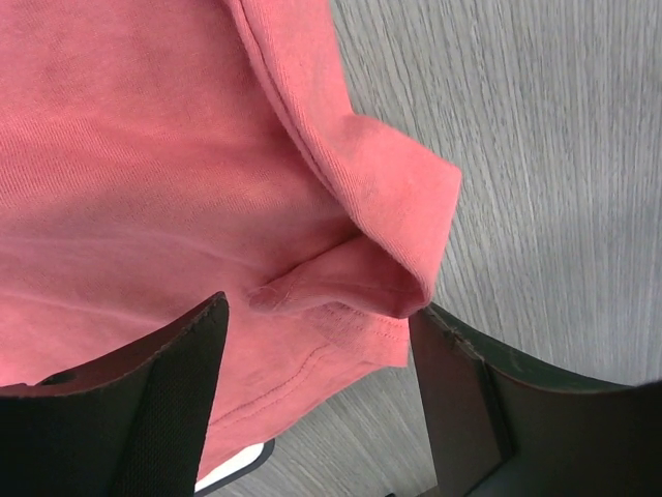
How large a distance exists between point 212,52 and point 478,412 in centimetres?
11.5

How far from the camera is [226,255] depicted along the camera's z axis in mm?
141

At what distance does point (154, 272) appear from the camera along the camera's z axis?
0.460ft

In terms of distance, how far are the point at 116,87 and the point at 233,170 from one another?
0.126 feet

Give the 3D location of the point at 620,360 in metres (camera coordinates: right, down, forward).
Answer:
(0.196, 0.075, 0.273)

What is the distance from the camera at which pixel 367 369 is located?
20.1 centimetres

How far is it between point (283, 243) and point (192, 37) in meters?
0.068

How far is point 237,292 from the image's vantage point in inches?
6.13

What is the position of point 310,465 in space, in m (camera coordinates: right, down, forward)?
(-0.013, 0.128, 0.242)

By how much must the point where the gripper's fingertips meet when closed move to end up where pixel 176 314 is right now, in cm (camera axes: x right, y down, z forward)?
(-5.5, 0.6, 0.3)

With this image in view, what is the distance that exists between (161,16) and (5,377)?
5.51 inches

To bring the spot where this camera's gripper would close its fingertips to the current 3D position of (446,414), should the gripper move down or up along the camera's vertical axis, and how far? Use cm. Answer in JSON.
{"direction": "down", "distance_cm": 2.4}

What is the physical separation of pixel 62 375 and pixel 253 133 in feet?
0.278

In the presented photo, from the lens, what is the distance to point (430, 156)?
126 mm

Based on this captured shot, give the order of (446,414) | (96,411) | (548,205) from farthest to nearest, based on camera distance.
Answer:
(548,205) → (446,414) → (96,411)

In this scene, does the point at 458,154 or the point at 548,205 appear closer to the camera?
the point at 458,154

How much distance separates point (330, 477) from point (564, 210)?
0.676ft

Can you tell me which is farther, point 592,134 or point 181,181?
point 592,134

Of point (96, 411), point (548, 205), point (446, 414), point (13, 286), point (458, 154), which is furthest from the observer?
point (548, 205)

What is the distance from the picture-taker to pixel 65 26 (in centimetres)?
10.2

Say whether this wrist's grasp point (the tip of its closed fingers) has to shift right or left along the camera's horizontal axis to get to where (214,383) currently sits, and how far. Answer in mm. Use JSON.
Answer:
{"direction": "left", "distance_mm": 34}

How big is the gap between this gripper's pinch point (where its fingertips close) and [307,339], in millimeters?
39

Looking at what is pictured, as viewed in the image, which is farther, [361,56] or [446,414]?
[361,56]

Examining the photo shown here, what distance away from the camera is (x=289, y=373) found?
0.186 meters

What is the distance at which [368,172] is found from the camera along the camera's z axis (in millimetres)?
110

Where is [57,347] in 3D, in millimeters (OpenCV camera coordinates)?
(-101, 36, 148)

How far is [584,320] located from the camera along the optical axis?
23.8cm
